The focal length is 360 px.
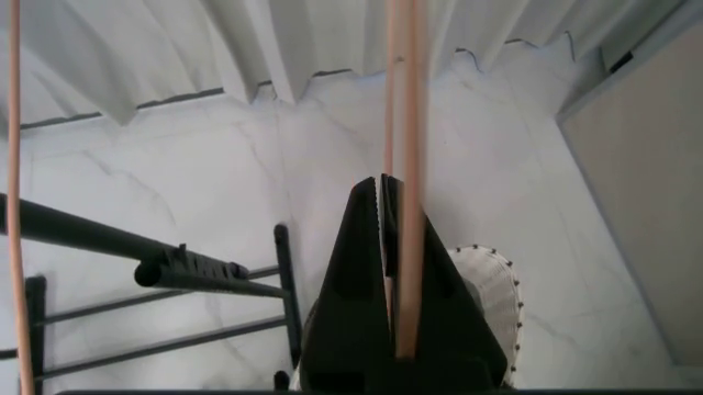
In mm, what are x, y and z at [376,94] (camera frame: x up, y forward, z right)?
(351, 1203, 94)

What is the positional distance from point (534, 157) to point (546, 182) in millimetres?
90

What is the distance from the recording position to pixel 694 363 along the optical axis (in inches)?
35.81

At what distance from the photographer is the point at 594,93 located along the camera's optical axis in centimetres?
103.8

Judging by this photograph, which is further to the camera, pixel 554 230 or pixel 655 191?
pixel 554 230

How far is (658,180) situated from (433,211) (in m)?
0.58

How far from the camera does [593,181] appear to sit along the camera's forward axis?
1095 millimetres

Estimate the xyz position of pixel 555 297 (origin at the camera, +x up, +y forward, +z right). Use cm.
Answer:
(-28.8, 102.0, 59.9)

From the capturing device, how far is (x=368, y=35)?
997 mm

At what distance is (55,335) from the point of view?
995 millimetres

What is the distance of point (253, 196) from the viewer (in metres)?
1.10

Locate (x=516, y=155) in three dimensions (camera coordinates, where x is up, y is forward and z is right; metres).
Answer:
(0.141, 1.145, 0.545)

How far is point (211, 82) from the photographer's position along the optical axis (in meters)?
1.15

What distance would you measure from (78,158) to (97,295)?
0.45 meters

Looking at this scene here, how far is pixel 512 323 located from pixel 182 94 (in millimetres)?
1160

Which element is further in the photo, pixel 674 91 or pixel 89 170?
pixel 89 170

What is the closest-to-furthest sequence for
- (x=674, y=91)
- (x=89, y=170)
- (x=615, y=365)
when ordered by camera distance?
(x=674, y=91) < (x=615, y=365) < (x=89, y=170)

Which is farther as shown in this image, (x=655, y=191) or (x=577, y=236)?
(x=577, y=236)

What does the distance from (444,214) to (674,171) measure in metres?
0.57

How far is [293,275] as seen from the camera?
3.407 feet

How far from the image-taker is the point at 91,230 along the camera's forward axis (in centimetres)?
25.1

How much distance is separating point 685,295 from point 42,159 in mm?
1903

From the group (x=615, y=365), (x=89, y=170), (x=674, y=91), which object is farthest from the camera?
(x=89, y=170)
